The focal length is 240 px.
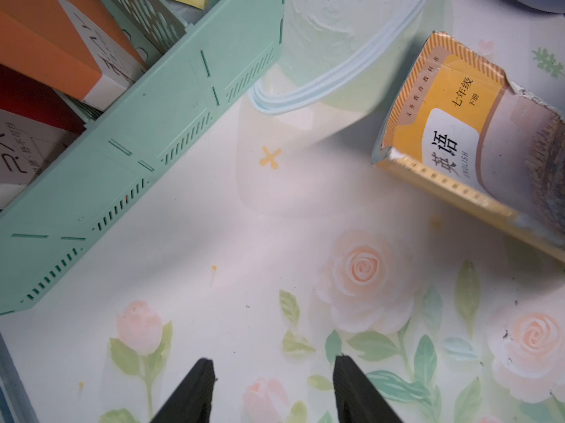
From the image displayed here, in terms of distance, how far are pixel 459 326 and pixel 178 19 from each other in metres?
0.327

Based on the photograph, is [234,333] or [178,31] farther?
[234,333]

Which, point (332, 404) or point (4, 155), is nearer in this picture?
point (4, 155)

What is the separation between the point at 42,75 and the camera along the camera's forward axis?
0.358ft

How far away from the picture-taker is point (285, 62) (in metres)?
0.243

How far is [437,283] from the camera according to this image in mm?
230

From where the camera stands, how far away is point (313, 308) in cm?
22.3

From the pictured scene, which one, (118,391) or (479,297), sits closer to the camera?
(118,391)

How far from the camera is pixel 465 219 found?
0.237m

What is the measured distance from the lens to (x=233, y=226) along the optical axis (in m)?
0.226

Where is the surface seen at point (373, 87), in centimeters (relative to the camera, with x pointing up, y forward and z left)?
(11.6, 24.6, -9.1)

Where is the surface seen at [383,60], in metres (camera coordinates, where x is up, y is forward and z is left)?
(0.143, 0.249, -0.102)

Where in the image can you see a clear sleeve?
[328,55]

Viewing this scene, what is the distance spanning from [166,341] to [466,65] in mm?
380

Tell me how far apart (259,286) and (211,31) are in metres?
0.188

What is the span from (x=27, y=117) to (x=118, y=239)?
0.106 meters

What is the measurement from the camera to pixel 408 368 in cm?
22.2

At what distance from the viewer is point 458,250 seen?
234mm
